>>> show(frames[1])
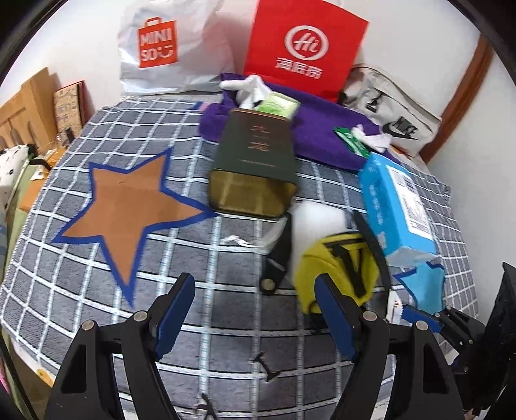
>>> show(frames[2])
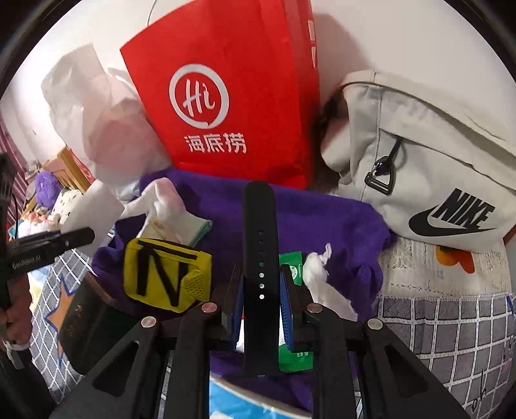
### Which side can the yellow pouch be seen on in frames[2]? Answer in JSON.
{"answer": "left"}

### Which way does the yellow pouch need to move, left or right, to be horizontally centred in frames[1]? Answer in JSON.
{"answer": "left"}

